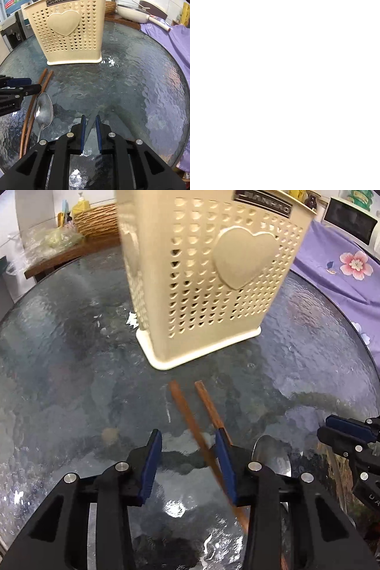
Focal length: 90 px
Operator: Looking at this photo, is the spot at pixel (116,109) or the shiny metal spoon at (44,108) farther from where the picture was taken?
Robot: Seen from the camera, of the spot at pixel (116,109) and the shiny metal spoon at (44,108) the further one is the spot at pixel (116,109).
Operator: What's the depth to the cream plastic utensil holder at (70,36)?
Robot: The depth of the cream plastic utensil holder at (70,36) is 13.4 cm.
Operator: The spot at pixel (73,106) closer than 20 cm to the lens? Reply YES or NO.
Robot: YES.
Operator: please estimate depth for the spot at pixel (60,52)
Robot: Measured from the camera, the spot at pixel (60,52) is 16.7 cm away.
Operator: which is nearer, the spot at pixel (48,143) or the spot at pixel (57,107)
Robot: Of the spot at pixel (48,143) and the spot at pixel (57,107), the camera is closer to the spot at pixel (48,143).
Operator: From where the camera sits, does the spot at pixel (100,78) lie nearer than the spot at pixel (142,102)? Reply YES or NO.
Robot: NO.
